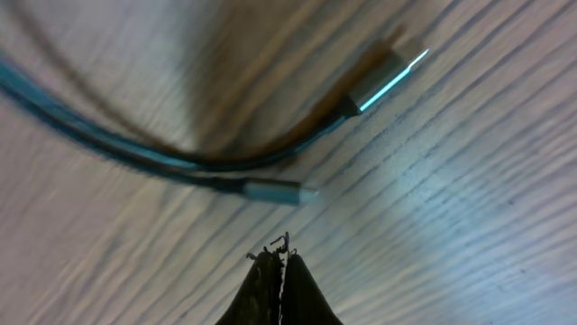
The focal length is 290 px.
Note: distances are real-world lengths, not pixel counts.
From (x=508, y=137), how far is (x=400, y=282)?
0.089m

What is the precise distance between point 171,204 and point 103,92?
2.15 inches

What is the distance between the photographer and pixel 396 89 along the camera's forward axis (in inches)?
4.27

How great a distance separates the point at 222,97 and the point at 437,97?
81 mm

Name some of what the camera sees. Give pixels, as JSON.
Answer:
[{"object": "separate looped black cord", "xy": [143, 154]}]

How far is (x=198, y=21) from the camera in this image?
0.099 meters

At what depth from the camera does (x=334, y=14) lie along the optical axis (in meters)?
0.097

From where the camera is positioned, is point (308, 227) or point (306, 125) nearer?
point (306, 125)

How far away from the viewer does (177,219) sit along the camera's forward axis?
0.455ft

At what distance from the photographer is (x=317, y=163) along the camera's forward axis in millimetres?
123

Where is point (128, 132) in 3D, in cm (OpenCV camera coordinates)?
(-6.4, -1.2, 11.8)

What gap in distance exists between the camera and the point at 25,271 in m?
0.157

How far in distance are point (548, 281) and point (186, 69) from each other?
0.207 m

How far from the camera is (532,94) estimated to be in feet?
0.356

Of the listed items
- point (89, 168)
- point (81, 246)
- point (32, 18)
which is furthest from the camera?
point (81, 246)

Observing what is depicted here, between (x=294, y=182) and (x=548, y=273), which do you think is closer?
(x=294, y=182)

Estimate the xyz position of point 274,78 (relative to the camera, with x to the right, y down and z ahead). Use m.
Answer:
(-0.004, -0.030, 0.107)

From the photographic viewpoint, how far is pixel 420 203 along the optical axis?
132 millimetres
